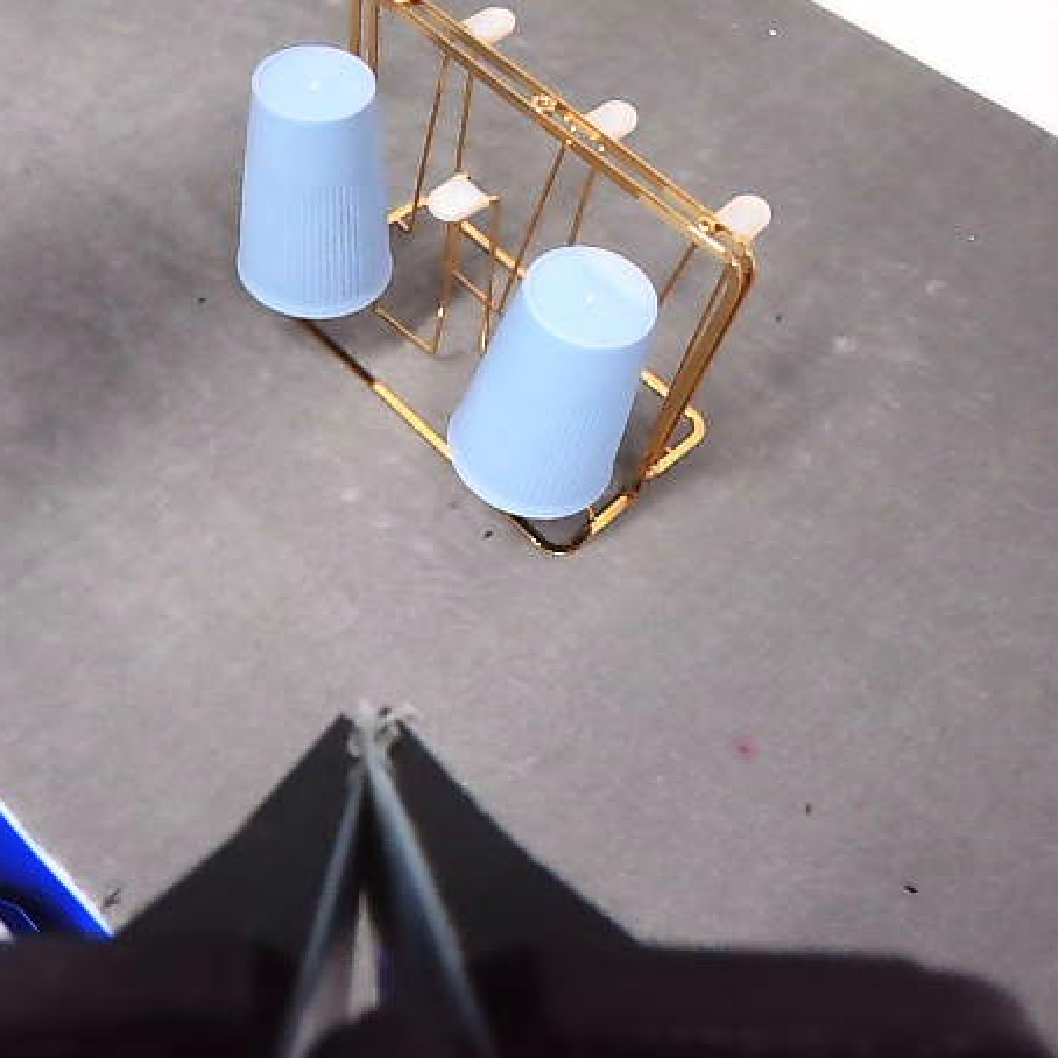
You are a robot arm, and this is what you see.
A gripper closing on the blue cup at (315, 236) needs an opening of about 2.5 inches.
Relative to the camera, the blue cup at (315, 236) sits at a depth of 19.3 inches.
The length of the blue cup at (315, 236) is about 4.9 inches.
